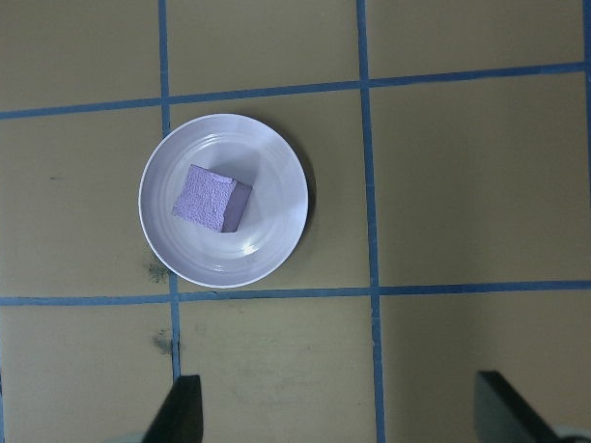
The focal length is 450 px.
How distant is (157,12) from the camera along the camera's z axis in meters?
0.55

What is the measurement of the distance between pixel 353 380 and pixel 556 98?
0.39 metres

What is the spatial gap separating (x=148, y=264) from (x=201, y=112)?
19.6 centimetres

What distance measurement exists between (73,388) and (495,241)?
0.54m

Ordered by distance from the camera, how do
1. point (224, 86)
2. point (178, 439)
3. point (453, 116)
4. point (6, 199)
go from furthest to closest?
point (6, 199) > point (224, 86) > point (453, 116) > point (178, 439)

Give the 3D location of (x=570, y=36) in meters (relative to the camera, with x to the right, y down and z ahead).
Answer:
(0.301, -0.203, 0.480)

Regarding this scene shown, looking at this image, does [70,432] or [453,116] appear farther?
[70,432]

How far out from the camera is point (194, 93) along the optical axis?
54.0 centimetres

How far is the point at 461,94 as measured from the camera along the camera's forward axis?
1.628ft

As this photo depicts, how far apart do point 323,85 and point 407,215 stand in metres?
0.18

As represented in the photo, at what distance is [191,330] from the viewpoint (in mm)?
540

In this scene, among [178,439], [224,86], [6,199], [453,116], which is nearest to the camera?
[178,439]

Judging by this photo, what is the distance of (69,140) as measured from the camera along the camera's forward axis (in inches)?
22.13

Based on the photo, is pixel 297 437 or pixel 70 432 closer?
pixel 297 437

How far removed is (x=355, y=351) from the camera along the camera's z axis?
1.683ft

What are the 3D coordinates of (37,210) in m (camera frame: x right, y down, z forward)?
(-0.326, -0.013, 0.568)

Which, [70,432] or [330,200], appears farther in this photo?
[70,432]

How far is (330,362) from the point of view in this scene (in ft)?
1.70

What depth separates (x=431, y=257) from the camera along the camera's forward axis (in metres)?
0.50

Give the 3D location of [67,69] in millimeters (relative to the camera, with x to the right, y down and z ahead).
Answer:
(-286, -190, 562)

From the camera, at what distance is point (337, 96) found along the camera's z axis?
1.691 ft

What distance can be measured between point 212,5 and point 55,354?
0.47m

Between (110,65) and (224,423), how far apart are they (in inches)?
18.04
